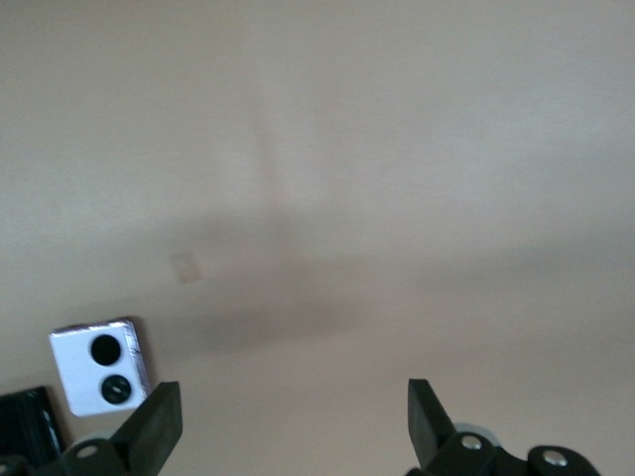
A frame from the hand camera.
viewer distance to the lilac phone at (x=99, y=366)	36.3 cm.
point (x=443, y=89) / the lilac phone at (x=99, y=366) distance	40.5 cm.
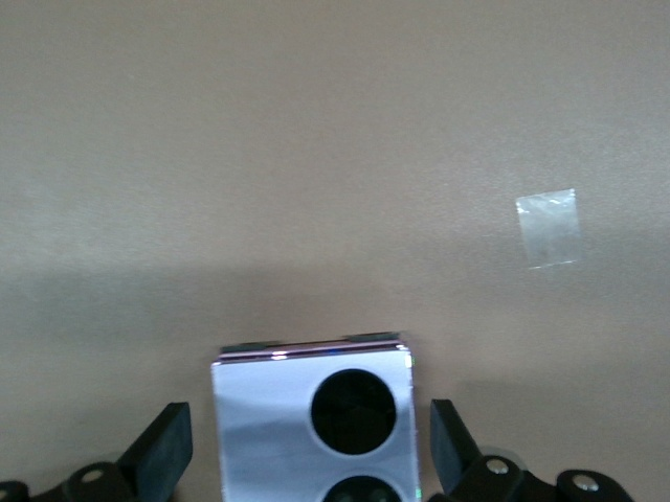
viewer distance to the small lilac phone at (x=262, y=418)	15.1 cm.
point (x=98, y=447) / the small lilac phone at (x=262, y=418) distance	7.3 cm.
